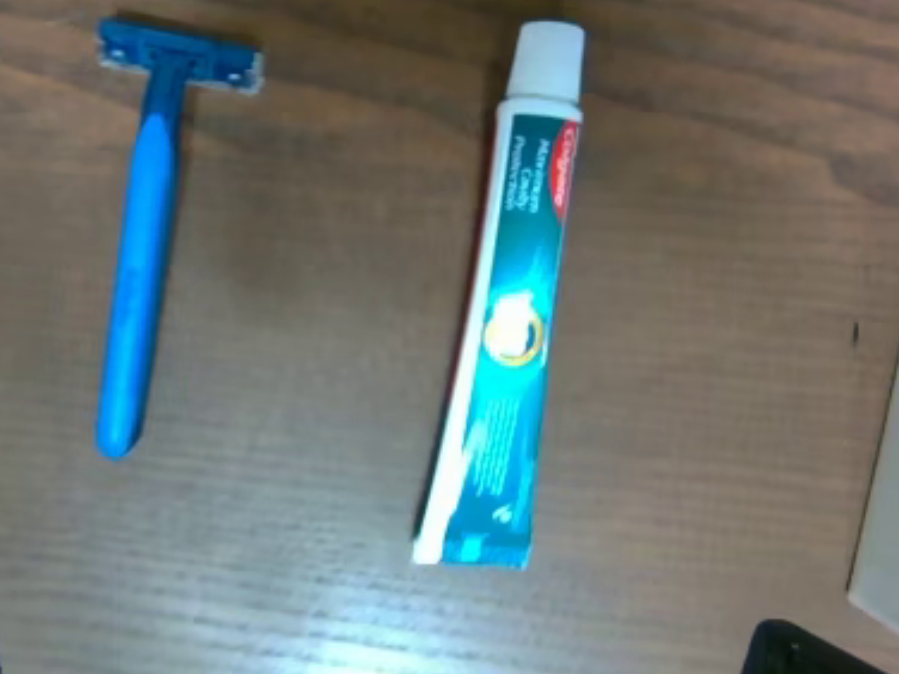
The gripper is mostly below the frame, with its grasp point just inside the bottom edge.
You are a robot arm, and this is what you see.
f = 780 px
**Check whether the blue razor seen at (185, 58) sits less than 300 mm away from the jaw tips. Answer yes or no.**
Yes

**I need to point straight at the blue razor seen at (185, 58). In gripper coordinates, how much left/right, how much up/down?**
Left: 42 mm and up: 62 mm

